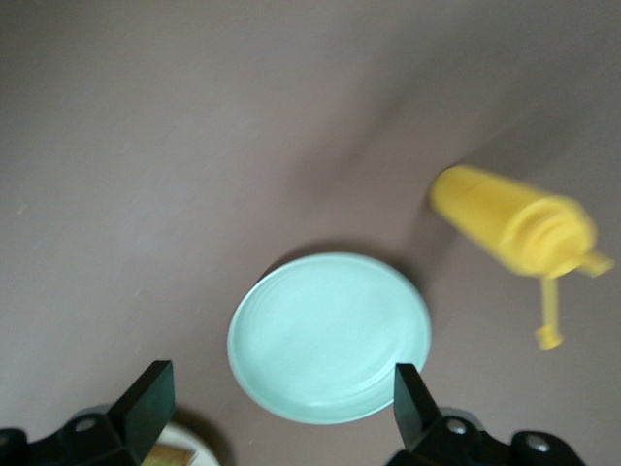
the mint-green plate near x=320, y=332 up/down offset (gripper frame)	67 millimetres down
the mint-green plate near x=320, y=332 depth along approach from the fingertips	218 millimetres
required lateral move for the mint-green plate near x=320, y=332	right
